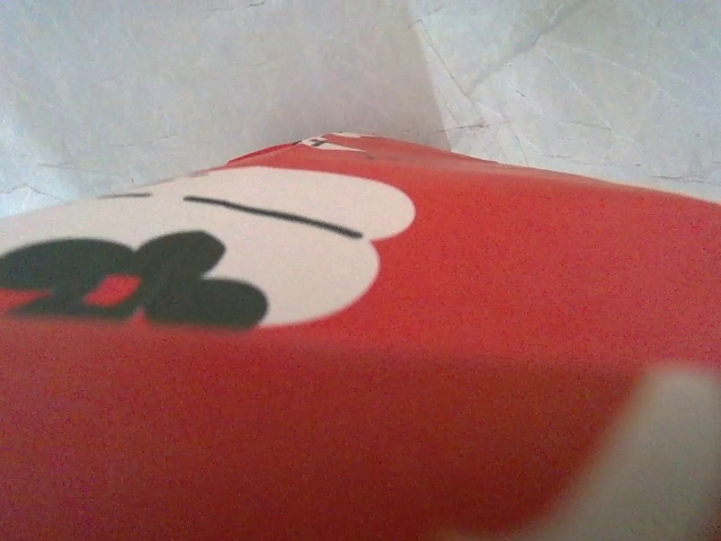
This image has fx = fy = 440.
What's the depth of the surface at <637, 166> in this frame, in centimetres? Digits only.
21.8
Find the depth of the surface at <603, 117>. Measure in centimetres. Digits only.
21.4
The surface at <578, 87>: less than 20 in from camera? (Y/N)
Y
